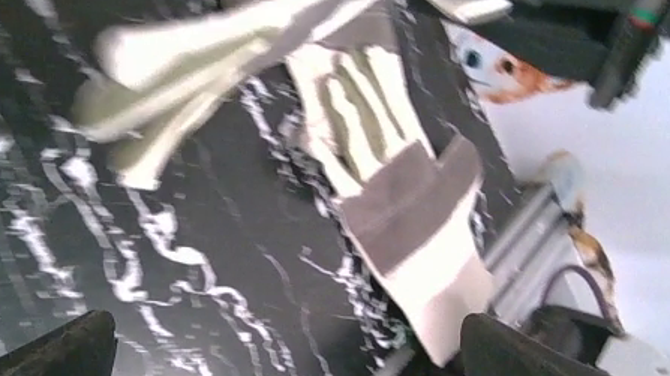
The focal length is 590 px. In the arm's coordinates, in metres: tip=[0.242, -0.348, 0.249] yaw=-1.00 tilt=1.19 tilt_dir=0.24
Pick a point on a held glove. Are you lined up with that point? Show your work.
Held glove: pixel (225, 51)
Spot straight below the gripper: (30, 351)
Offset right in the image ~ 0.020 m
Offset up in the image ~ 0.116 m
Image right, in the arm's axes = (cos(yaw), sin(yaw)) = (cos(-1.00), sin(-1.00)) = (0.540, -0.841)
Image up, in the arm's axes = (-sin(yaw), cos(yaw)) = (0.841, 0.540)
Move = offset right * image right + offset up * image up = 0.020 * (0.540, -0.841) + 0.116 * (0.841, 0.540) = (0.108, 0.046) m
Target = tip + move = (0.242, -0.348) + (0.108, 0.046) = (0.350, -0.302) m
Length of the move = sqrt(0.108**2 + 0.046**2) = 0.117 m
Lined up (within 0.02 m)? 0.117 >= 0.02, so no
